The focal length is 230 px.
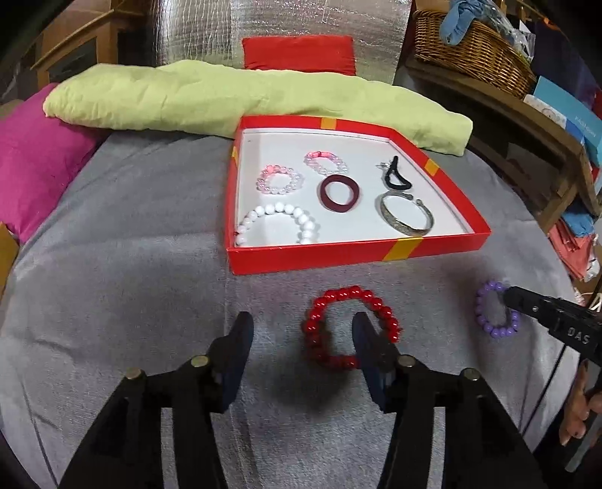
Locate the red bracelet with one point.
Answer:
(352, 327)

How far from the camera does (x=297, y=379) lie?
12.2cm

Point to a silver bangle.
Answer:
[406,214]

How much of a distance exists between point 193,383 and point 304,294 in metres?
0.10

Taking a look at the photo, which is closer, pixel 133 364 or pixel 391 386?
pixel 391 386

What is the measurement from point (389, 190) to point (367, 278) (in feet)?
0.39

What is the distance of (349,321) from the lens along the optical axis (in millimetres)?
149

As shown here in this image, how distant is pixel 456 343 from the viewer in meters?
0.14

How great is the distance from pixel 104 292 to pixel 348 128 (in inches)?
15.63

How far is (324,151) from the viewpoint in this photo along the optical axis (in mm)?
290

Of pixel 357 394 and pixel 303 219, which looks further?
pixel 303 219

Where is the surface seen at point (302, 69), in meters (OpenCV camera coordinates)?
(0.007, -0.653, 0.601)

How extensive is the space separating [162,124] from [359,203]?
0.30m

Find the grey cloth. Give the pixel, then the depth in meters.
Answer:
(124,286), 0.145 meters

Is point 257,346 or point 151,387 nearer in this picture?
point 151,387

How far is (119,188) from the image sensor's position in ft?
0.71

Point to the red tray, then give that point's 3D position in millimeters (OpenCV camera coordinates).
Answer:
(444,246), at (134, -10, 185)

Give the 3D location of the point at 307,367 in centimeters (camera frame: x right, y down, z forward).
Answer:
(0.4, 6.5, 12.7)

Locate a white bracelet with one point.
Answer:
[278, 224]

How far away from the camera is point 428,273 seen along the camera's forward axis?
0.593 ft

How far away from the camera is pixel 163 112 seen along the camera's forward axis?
238 millimetres

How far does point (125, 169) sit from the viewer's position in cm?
24.2
